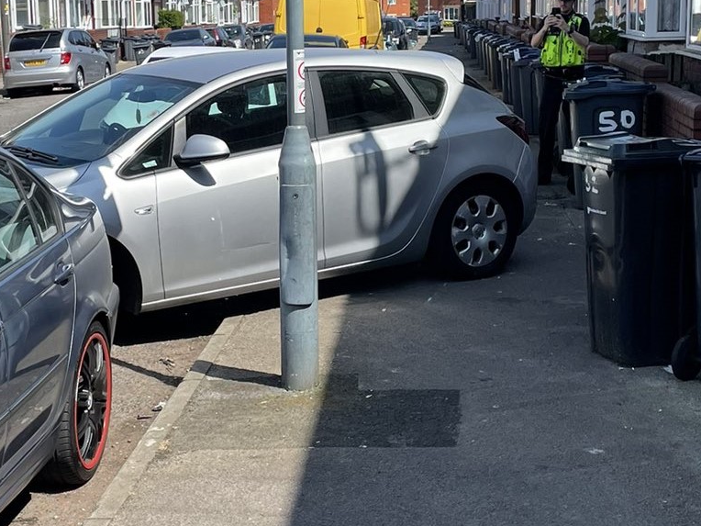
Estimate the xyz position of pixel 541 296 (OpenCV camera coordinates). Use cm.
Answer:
(122, 21, 929)

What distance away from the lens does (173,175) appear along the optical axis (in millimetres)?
8416

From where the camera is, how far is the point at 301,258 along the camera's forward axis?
7.19m

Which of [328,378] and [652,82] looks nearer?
[328,378]

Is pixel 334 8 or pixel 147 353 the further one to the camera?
pixel 334 8

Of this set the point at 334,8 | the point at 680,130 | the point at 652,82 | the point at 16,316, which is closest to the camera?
the point at 16,316

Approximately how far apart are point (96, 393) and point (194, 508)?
0.85 m

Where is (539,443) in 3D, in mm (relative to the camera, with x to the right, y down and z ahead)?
(815, 779, 6219)

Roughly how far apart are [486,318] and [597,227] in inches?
53.7

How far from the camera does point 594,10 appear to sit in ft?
101

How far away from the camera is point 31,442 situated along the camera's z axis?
5205mm

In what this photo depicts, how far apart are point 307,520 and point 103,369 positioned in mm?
1325

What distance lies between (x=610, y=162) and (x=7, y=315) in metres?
3.34

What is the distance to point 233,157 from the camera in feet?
28.4

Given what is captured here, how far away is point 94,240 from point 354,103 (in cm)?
351

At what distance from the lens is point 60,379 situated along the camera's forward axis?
5.51 metres

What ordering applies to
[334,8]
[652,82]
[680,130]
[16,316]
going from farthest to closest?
[334,8] > [652,82] > [680,130] > [16,316]

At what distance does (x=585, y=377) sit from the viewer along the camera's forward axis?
725 centimetres

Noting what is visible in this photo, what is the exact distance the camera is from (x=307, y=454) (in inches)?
244

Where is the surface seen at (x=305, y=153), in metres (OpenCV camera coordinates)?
(-0.22, -0.54, 7.13)

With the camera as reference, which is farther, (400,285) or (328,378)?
(400,285)

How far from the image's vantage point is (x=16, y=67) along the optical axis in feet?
123

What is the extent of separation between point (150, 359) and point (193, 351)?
0.30 m
